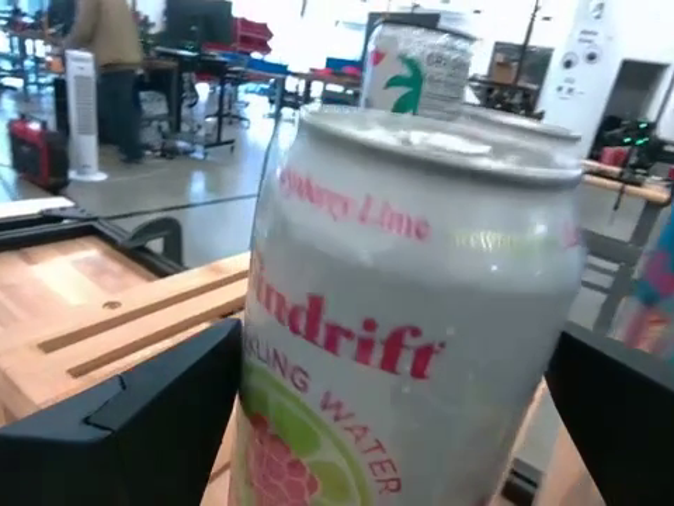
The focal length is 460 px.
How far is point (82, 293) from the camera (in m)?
0.536
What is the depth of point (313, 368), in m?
0.077
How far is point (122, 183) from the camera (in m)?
3.398
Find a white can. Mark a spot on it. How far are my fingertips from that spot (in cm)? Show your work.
Where the fingertips would meet: pixel (397, 331), depth ≈ 10.9 cm
White can: pixel (288, 423), depth ≈ 8.3 cm
Forward = object depth - fingertip depth = 8.3 - 10.9 = -2.6 cm
Right of the fingertips ≈ -2.2 cm
Down from the fingertips ≈ 1.3 cm
Distance = √(forward² + right² + down²) = √((-2.6)² + (-2.2)² + 1.3²) = 3.6 cm
